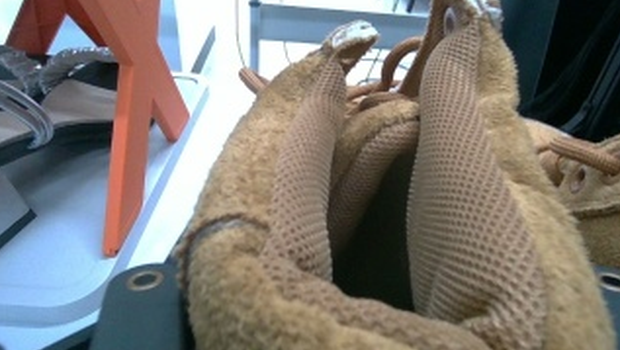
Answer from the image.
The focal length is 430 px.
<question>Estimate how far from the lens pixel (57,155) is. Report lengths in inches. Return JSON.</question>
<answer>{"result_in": 10.7}</answer>
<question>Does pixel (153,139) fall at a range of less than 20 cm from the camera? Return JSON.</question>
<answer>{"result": false}</answer>
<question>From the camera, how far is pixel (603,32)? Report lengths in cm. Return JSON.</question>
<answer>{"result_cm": 115.2}</answer>
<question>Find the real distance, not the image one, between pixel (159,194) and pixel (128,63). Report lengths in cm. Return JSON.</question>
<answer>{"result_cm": 8.8}</answer>
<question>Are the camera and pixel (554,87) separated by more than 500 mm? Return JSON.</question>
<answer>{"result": true}</answer>
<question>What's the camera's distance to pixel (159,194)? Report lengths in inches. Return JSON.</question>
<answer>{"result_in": 10.3}</answer>
